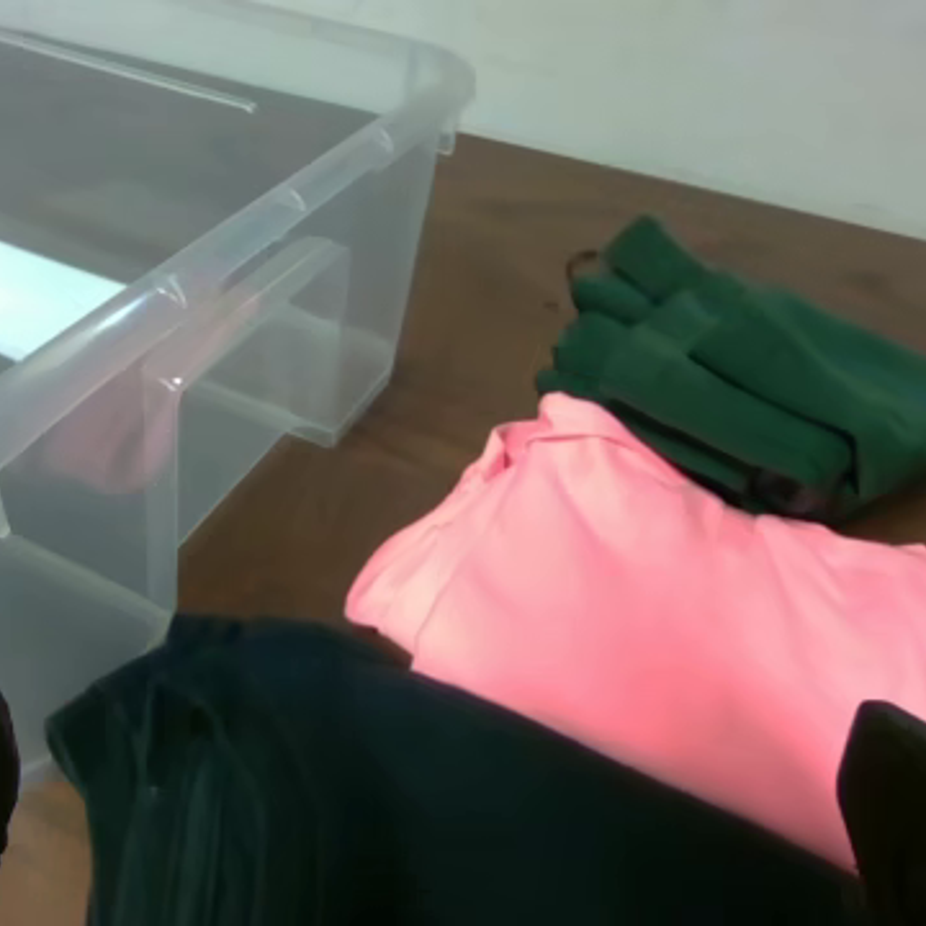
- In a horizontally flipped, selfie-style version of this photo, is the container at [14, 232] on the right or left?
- Right.
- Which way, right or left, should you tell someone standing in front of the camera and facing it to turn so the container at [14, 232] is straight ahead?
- Right.
